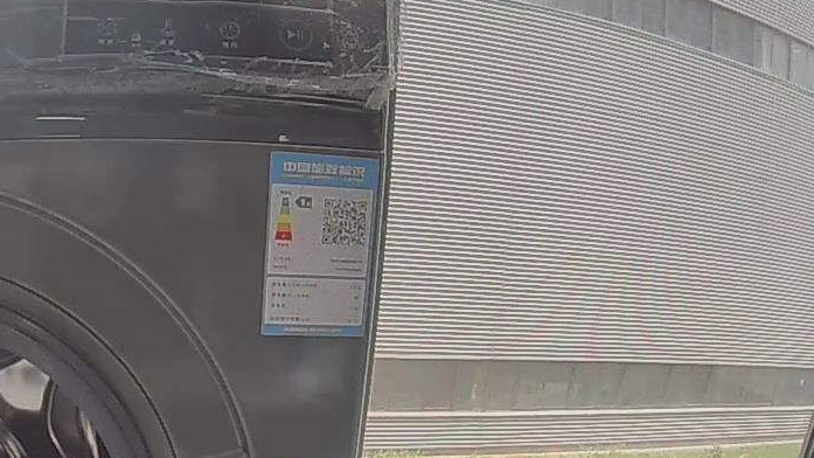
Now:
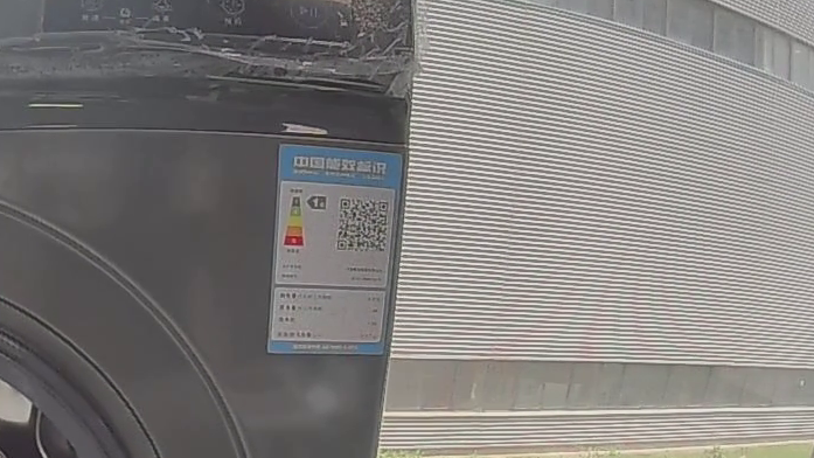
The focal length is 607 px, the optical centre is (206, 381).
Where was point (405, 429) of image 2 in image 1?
[404, 428]
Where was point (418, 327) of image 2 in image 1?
[415, 327]
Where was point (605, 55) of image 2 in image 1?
[591, 59]
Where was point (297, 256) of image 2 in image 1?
[286, 249]
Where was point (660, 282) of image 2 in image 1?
[646, 278]
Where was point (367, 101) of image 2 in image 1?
[347, 113]
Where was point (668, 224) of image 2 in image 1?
[653, 222]
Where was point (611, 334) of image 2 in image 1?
[598, 329]
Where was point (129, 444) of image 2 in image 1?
[138, 418]
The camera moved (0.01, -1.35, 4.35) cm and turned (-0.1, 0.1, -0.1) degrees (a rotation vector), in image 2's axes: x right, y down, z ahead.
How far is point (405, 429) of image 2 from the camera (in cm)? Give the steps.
Match in image 1: (404, 428)
Lens distortion: small
Corrected for the turn = (404, 428) rotated by (0.1, -0.1, 0.1) degrees = (403, 427)
Shift in x = 403 − 405 = -2 px, too small to triangulate
Depth ≈ 106.7 cm
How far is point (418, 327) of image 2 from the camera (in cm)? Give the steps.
Match in image 1: (415, 327)
Lens distortion: small
Corrected for the turn = (415, 327) rotated by (0.1, -0.1, 0.1) degrees = (414, 326)
Shift in x = 414 − 418 = -4 px, too small to triangulate
Depth ≈ 98.8 cm
